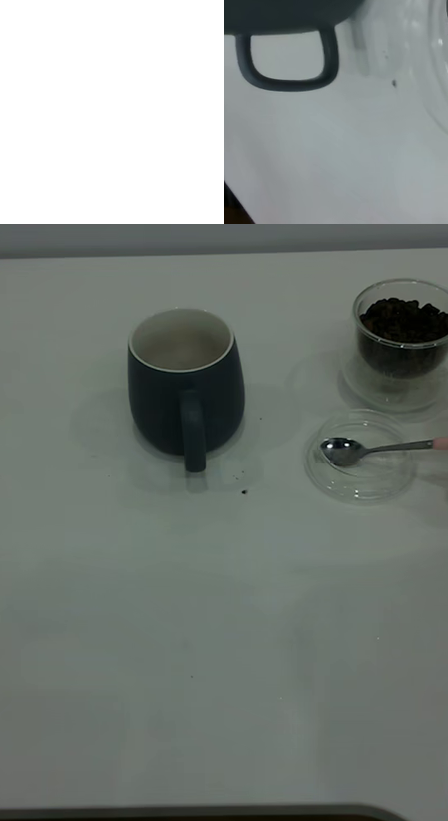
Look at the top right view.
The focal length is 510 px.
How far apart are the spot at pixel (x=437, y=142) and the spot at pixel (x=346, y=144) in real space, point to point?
Roughly 12.1 cm.
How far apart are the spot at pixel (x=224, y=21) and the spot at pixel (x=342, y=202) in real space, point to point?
Roughly 19.5 cm.
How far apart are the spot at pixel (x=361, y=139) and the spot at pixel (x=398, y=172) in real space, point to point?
Roughly 4.7 cm.
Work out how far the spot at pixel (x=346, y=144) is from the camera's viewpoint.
Roughly 36.9 cm.
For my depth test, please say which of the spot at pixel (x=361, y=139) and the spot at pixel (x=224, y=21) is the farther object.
The spot at pixel (x=361, y=139).
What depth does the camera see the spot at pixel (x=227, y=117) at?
Roughly 76.4 cm.
